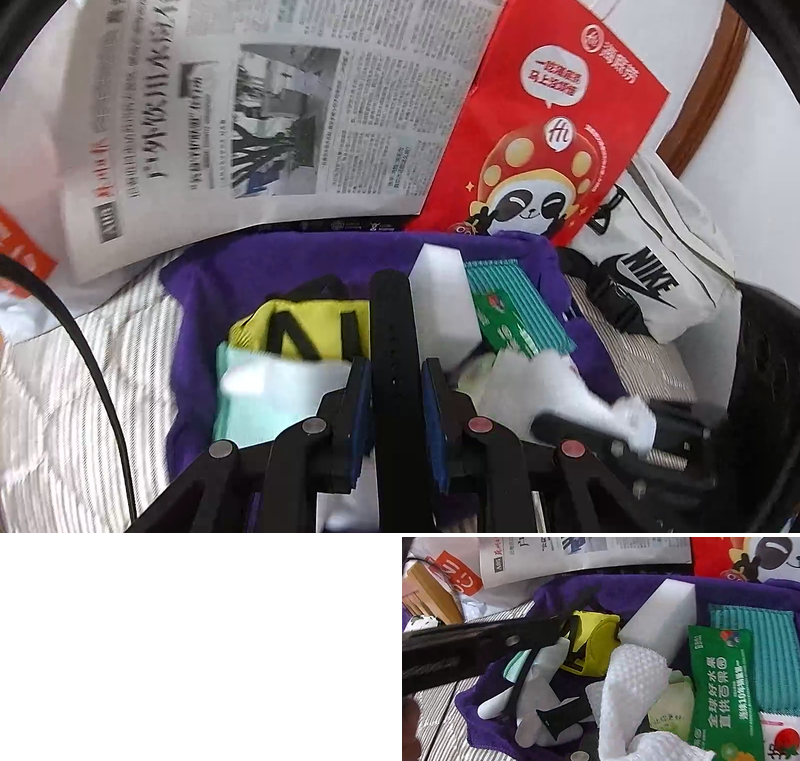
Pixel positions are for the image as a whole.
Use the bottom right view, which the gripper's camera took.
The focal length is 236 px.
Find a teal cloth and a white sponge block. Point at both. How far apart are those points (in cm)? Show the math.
Teal cloth: at (773, 659), depth: about 16.6 cm
White sponge block: at (659, 621), depth: about 17.8 cm
Difference in the image plane: about 10.1 cm
Depth difference = 17.8 - 16.6 = 1.2 cm
Total distance = sqrt(difference in the image plane^2 + depth difference^2) = sqrt(10.1^2 + 1.2^2) = 10.2 cm
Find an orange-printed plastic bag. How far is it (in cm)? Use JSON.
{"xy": [460, 574], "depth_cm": 27.0}
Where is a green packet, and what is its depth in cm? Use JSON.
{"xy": [724, 697], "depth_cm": 15.5}
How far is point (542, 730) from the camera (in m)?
0.162
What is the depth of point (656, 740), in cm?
7.6
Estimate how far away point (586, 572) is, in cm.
28.7
